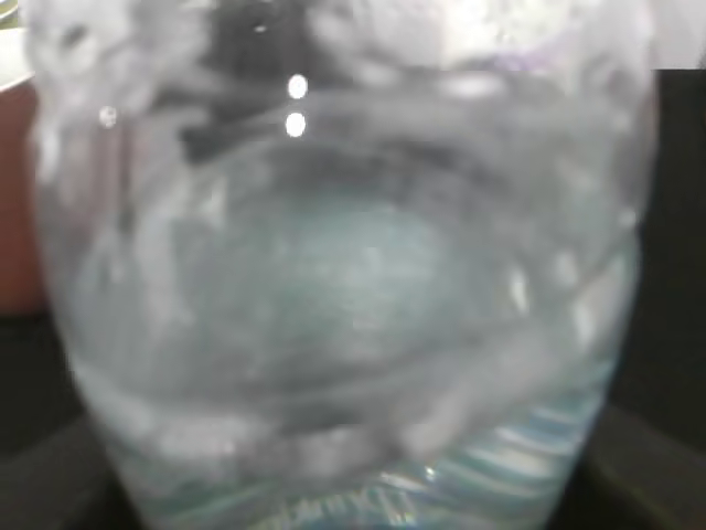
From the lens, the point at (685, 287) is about 0.218 m away.
